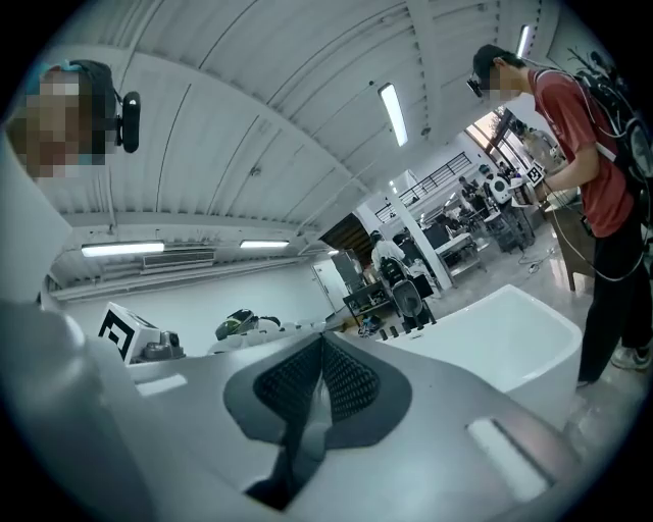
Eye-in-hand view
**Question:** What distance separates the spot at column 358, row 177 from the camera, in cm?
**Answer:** 299 centimeters.

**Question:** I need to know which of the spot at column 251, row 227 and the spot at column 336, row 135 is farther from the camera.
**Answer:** The spot at column 251, row 227.

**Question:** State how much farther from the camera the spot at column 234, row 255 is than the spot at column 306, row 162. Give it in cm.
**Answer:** 124 centimeters.

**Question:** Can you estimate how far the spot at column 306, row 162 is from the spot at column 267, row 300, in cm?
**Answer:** 333 centimeters.

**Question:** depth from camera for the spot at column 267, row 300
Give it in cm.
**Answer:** 381 centimeters.

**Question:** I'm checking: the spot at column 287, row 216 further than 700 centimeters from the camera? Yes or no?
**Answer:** No.

